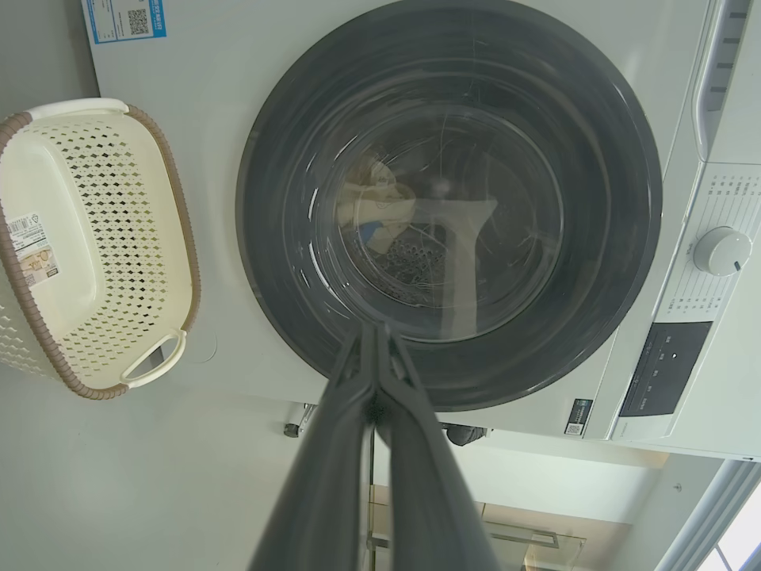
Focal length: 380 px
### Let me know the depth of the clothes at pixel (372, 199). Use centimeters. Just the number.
55

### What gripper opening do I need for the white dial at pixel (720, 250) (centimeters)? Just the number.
5

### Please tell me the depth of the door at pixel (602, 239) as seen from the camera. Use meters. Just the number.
0.41

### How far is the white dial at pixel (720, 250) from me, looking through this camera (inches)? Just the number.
16

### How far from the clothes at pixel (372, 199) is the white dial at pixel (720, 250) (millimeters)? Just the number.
414

